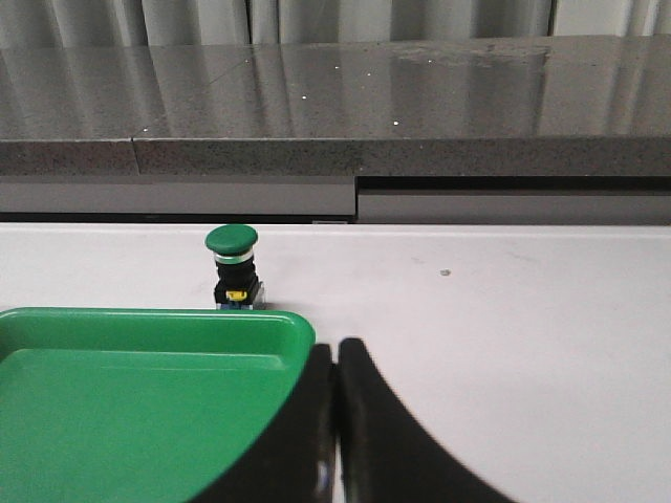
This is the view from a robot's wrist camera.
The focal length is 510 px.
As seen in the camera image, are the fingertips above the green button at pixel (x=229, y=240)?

no

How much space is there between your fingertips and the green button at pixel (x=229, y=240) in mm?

273

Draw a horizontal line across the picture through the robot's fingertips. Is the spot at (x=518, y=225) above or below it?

above

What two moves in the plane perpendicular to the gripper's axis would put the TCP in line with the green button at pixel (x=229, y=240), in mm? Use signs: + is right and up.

[-80, -62]

